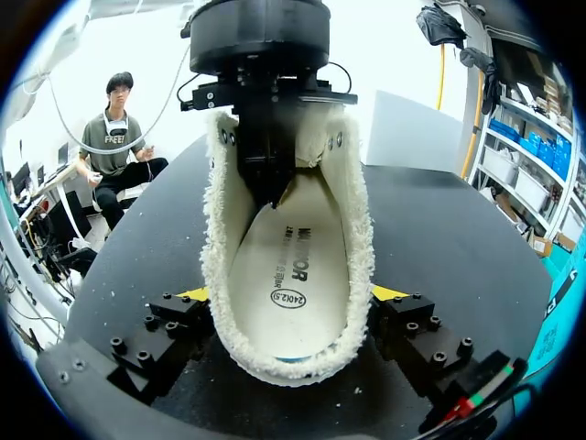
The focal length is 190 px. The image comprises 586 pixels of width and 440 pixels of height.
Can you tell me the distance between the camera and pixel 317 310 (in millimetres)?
87

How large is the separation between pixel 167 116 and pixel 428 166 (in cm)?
158.2

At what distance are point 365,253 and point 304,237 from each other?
5.4 centimetres

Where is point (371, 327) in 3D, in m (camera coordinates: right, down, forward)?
(0.041, 0.058, 0.084)

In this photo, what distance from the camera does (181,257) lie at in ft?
0.454

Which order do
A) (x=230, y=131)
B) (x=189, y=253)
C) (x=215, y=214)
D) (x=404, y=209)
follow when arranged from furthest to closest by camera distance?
1. (x=404, y=209)
2. (x=189, y=253)
3. (x=230, y=131)
4. (x=215, y=214)

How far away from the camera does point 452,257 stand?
0.470ft

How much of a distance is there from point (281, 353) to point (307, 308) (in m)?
0.029

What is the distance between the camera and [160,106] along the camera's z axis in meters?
1.006

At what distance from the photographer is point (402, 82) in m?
1.017

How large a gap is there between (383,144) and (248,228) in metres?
0.297

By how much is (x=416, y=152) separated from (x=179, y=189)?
1.419 ft

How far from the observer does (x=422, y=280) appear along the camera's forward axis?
126mm

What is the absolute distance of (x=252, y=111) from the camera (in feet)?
0.394

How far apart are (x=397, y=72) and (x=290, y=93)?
152.3cm

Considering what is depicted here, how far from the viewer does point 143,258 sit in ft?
0.432

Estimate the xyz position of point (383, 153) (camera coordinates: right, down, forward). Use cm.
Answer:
(16.5, -12.0, 31.7)

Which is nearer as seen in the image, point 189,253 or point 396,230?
point 189,253

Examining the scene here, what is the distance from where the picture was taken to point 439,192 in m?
0.261

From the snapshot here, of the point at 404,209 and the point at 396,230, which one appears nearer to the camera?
the point at 396,230

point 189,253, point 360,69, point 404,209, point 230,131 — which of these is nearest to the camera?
point 230,131

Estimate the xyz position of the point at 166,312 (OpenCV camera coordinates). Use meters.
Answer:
(-0.055, 0.040, 0.062)

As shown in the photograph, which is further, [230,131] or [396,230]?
[396,230]
